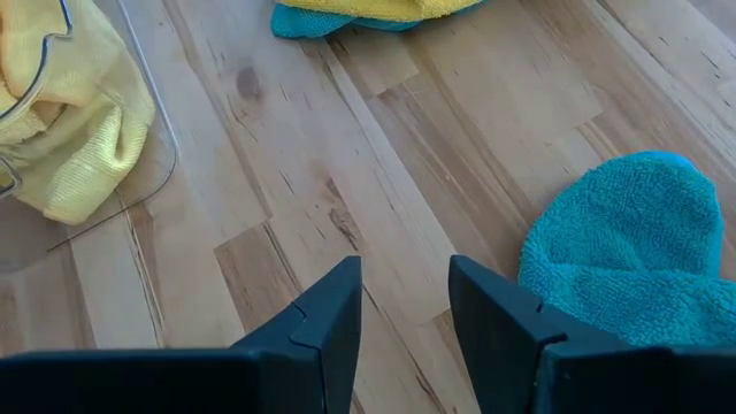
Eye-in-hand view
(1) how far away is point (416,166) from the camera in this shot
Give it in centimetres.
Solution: 23.9 cm
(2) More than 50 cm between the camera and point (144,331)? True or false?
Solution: False
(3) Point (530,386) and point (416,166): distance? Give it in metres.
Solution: 0.186 m
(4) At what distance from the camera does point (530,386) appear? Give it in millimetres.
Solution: 62 mm
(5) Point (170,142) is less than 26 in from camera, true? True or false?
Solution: True
